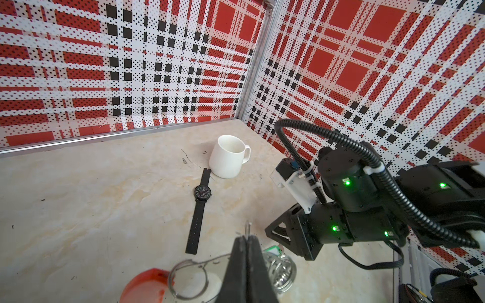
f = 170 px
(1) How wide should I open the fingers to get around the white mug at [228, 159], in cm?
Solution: 8.7 centimetres.
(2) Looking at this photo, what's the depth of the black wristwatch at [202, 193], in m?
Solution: 0.411 metres.
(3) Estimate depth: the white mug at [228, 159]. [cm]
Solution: 44.4 centimetres.
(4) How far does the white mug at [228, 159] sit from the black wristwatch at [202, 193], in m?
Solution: 0.099 metres.
